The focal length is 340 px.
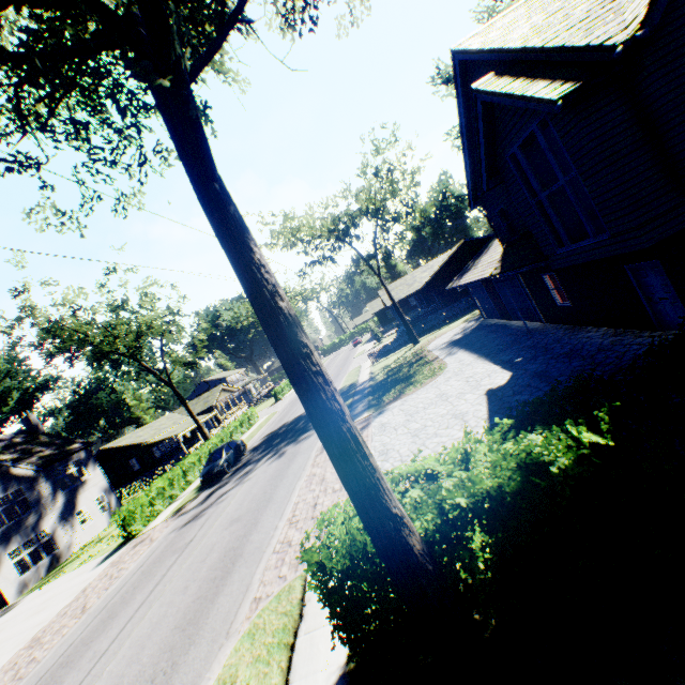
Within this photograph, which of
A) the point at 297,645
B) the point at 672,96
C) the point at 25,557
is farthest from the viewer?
the point at 25,557

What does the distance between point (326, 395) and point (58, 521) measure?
3323 cm

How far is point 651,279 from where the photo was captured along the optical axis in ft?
31.9

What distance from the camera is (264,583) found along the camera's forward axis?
8.85m

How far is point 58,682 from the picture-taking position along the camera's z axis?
9727 mm

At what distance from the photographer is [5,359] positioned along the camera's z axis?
2312 inches

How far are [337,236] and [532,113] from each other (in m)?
27.8

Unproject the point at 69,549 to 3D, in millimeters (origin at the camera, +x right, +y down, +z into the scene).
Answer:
(-20660, 15646, 25875)

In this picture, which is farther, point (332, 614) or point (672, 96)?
point (672, 96)

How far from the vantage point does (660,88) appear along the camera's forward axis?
22.7 ft

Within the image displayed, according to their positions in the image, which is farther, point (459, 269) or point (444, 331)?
point (459, 269)

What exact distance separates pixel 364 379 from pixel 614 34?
24.5m

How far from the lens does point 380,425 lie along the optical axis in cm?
1595

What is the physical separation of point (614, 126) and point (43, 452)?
132ft

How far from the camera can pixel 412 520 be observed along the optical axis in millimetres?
4785

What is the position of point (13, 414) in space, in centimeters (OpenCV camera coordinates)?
(-5435, 1193, 5656)

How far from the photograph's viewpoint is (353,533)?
194 inches

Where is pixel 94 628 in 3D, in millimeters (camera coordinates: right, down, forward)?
(-8489, 9809, 11734)

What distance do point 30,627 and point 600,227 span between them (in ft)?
92.4

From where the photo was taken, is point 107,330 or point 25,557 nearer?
point 25,557

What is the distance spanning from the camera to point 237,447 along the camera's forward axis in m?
25.7

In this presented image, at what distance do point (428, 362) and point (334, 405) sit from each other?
1939 cm

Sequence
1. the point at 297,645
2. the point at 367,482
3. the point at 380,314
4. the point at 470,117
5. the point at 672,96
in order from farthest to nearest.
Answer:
the point at 380,314
the point at 470,117
the point at 672,96
the point at 297,645
the point at 367,482
